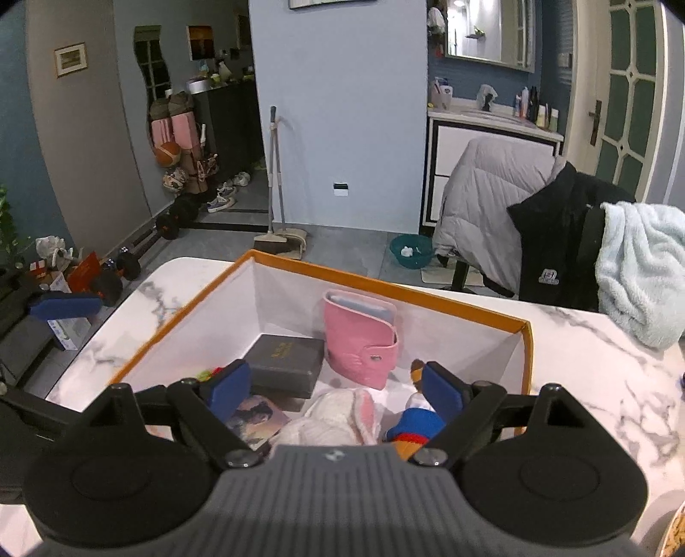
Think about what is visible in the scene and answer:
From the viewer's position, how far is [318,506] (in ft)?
0.153

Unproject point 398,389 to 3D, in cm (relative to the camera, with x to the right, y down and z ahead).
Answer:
(5.6, 10.1, 32.0)

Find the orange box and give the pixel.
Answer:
(428, 297)

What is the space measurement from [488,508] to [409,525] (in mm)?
15

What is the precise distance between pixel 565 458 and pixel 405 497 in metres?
0.038

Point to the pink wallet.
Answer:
(362,345)

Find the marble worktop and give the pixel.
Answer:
(600, 364)

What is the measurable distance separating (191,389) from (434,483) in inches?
2.75

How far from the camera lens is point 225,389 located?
99 mm

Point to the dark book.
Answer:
(285, 358)

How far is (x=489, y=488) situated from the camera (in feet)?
0.158

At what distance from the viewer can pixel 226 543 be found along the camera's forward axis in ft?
0.120

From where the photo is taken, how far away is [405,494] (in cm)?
4.9

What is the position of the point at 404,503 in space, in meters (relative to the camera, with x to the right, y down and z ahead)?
(0.011, 0.037, 0.047)

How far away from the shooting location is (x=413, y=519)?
0.043 m

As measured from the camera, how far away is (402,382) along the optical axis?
1.070 feet

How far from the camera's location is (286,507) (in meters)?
0.046
